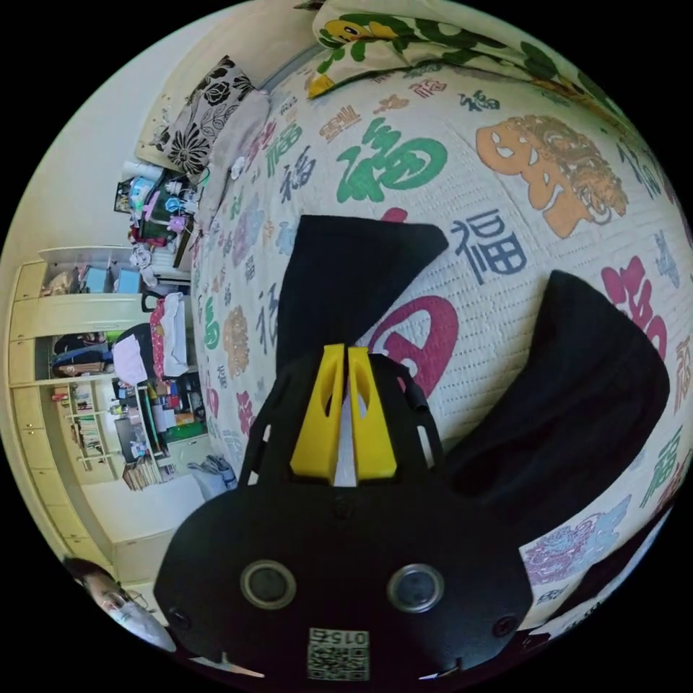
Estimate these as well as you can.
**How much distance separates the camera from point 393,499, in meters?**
0.046

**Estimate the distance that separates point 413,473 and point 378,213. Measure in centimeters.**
21.4

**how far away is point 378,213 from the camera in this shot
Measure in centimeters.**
17.5

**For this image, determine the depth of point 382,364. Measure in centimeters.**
10.2

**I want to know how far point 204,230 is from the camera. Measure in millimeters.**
564

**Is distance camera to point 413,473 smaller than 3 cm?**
No.

